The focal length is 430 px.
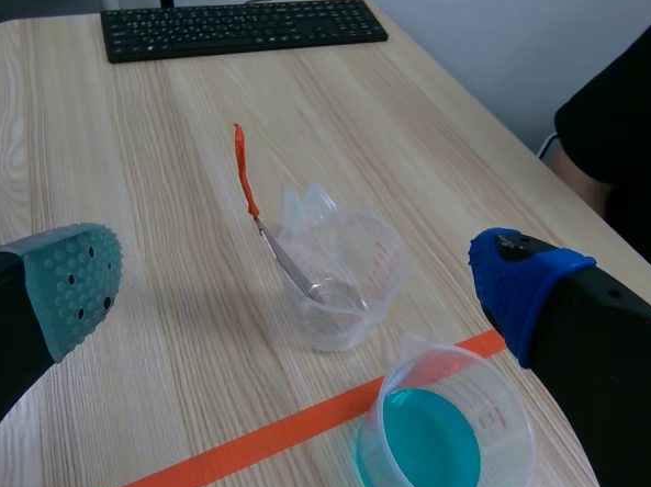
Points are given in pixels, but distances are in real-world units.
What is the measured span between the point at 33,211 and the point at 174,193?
0.13m

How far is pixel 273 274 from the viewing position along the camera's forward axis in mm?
398

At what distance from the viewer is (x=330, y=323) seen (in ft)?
1.09

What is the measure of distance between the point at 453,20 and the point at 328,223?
62.6 cm

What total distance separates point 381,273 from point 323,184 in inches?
6.28

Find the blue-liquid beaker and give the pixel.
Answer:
(428, 445)

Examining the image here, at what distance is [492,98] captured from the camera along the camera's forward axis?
85.7cm

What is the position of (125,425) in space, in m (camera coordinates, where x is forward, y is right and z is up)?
(0.307, -0.141, -0.128)

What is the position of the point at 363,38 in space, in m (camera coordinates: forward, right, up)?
(0.679, 0.062, 0.330)

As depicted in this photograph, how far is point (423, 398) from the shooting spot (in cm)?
29.8

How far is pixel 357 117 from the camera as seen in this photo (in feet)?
1.84

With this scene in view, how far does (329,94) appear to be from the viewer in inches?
23.02

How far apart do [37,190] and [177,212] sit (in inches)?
5.52

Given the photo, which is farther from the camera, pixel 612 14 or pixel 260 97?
pixel 612 14

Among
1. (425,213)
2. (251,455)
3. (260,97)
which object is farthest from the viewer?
(260,97)

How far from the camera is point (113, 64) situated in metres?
0.57

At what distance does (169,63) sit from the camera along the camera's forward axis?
586mm

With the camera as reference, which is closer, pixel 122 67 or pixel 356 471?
pixel 356 471
